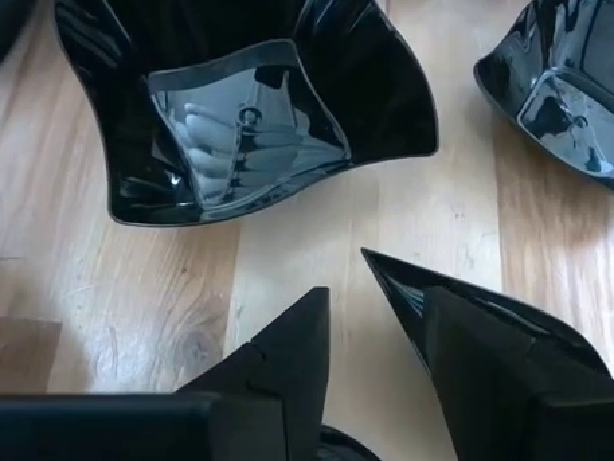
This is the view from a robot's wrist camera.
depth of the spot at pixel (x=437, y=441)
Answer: 0.125 m
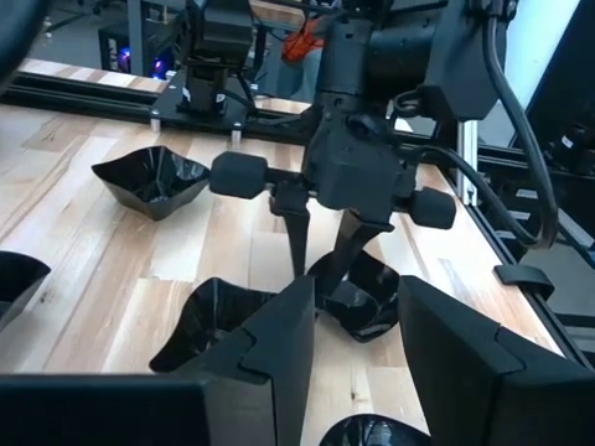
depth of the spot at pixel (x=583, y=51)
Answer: 2.136 m
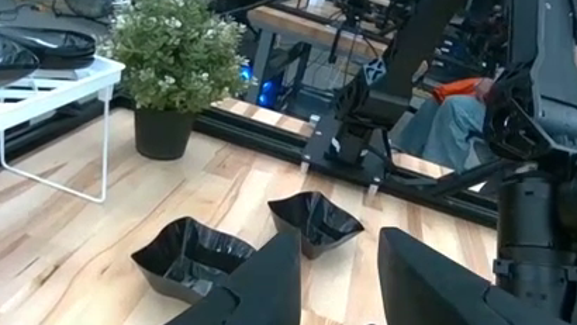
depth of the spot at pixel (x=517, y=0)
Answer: 0.366 m
